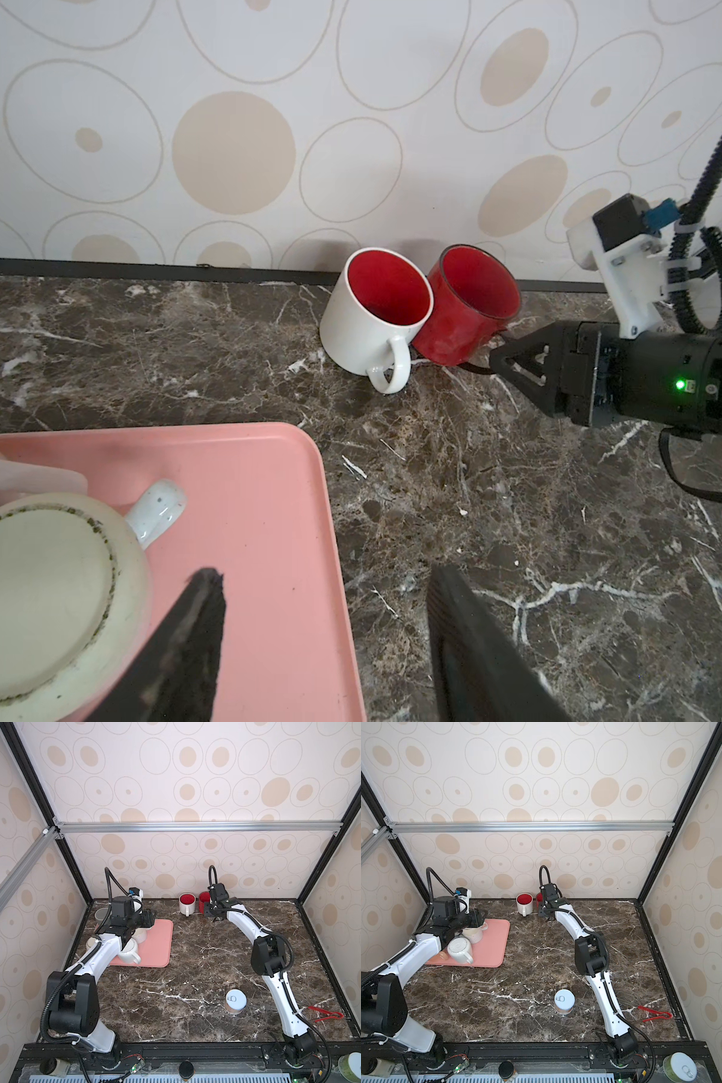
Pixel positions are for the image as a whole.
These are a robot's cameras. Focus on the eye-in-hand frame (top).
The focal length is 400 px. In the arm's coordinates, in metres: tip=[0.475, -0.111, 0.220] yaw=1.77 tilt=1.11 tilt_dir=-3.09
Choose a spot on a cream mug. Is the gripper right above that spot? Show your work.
Cream mug: at (22, 598)
Spot straight below the gripper: (228, 645)
Gap right in the image: about -0.093 m
Gap up in the image: about 0.010 m
Image right, in the arm's axes = (cos(yaw), sin(yaw)) = (cos(1.77), sin(1.77)) = (-0.198, 0.980)
Image up, in the arm's axes = (-sin(yaw), cos(yaw)) = (-0.980, -0.198)
Move = gap right * image right + gap up * image up = -0.093 * (-0.198, 0.980) + 0.010 * (-0.980, -0.198) = (0.009, -0.093) m
Target = tip + move = (0.475, -0.111) + (0.009, -0.093) = (0.484, -0.204) m
Distance to move = sqrt(0.009^2 + (-0.093)^2) = 0.093 m
Lined up (within 0.02 m)? 0.093 >= 0.02, so no
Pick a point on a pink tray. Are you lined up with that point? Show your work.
Pink tray: at (266, 475)
Spot straight below the gripper: (228, 645)
Gap right in the image: about 0.015 m
Gap up in the image: about 0.103 m
Image right, in the arm's axes = (cos(yaw), sin(yaw)) = (cos(1.77), sin(1.77)) = (-0.198, 0.980)
Image up, in the arm's axes = (-sin(yaw), cos(yaw)) = (-0.980, -0.198)
Move = gap right * image right + gap up * image up = 0.015 * (-0.198, 0.980) + 0.103 * (-0.980, -0.198) = (-0.104, -0.006) m
Target = tip + move = (0.475, -0.111) + (-0.104, -0.006) = (0.371, -0.117) m
Distance to move = sqrt((-0.104)^2 + (-0.006)^2) = 0.104 m
Lined up (within 0.02 m)? 0.104 >= 0.02, so no
